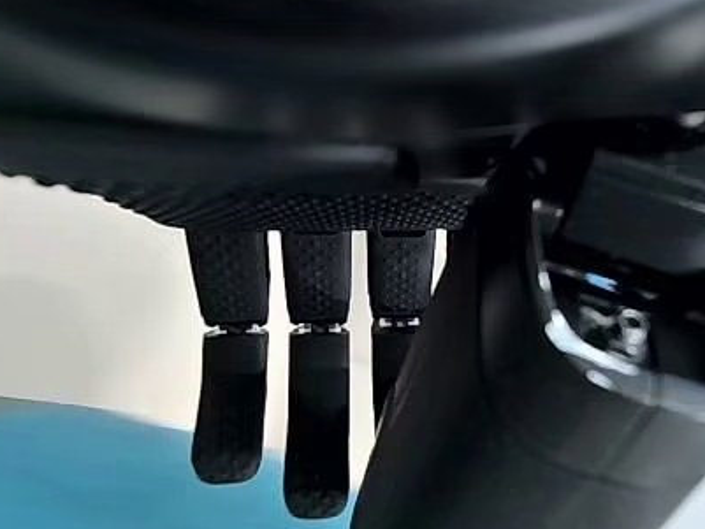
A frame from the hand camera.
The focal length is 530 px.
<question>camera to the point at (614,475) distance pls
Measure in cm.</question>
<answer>6.4 cm</answer>
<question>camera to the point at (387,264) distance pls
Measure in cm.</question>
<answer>13.8 cm</answer>
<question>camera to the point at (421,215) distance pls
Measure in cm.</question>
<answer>9.9 cm</answer>
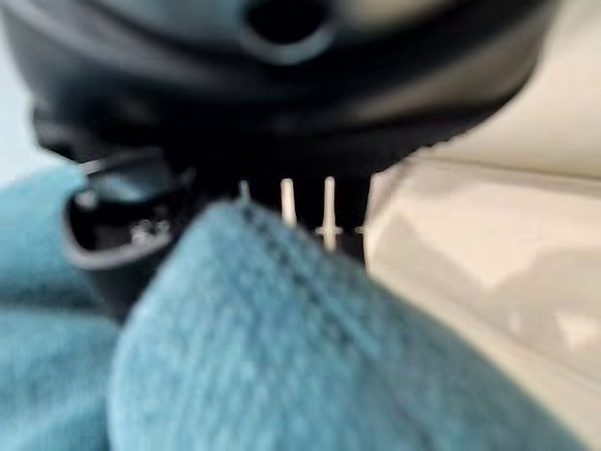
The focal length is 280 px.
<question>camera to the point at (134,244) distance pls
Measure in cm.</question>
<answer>6.3 cm</answer>
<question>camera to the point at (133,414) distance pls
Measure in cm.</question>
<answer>6.7 cm</answer>
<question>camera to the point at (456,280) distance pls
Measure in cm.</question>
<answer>33.6 cm</answer>
